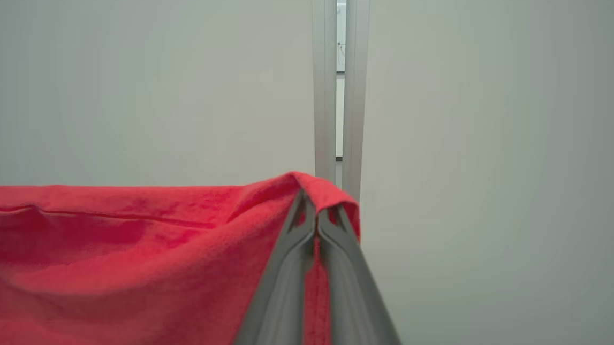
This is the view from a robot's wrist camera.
Question: Check whether the camera can see a wall post. True or false?
Answer: True

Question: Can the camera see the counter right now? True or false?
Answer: False

